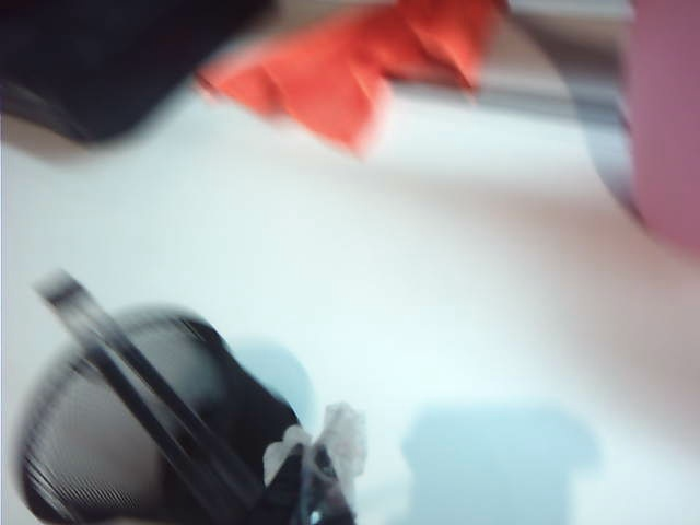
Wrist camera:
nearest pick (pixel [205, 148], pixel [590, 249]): pixel [590, 249]
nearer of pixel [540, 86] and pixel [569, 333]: pixel [569, 333]
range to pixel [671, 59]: 19.6 cm
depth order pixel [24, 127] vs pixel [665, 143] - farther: pixel [24, 127]
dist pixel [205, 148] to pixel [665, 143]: 36.0 cm
